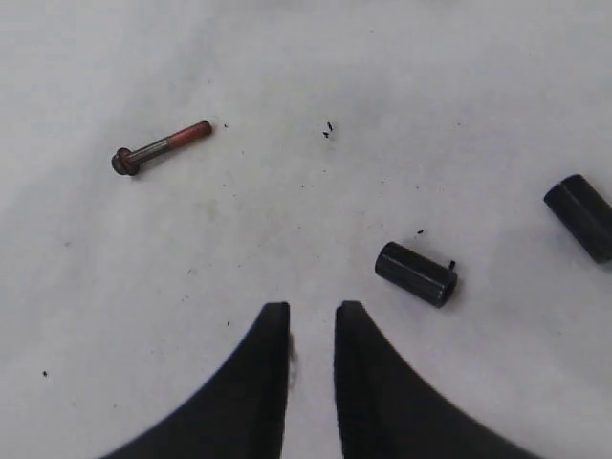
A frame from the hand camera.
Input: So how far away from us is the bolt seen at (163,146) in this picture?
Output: 31.1 cm, roughly.
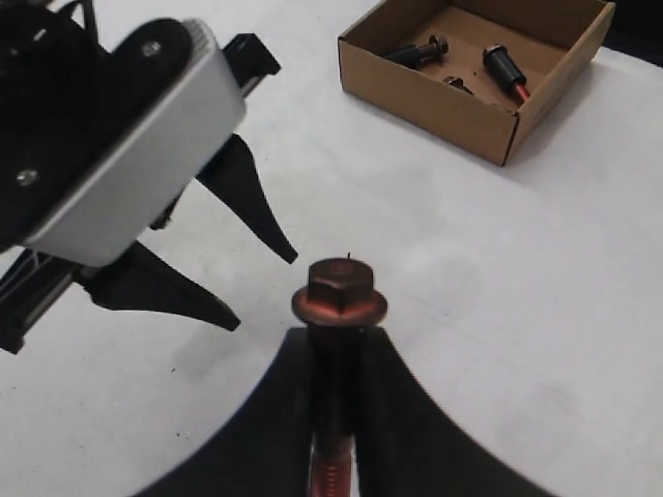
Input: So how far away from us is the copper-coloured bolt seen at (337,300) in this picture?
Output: 9.8 cm, roughly.
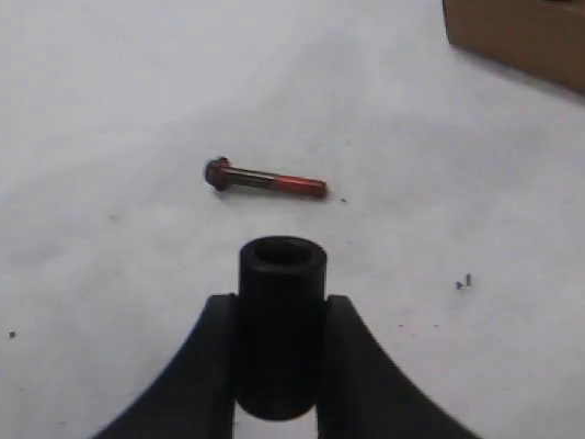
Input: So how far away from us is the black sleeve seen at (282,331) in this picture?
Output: 10.2 cm, roughly.
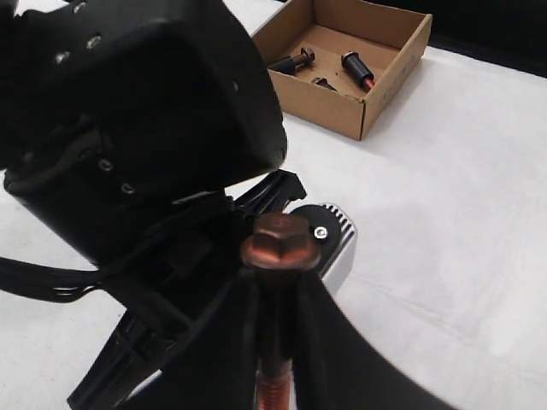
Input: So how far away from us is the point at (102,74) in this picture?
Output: 12.2 cm, roughly.
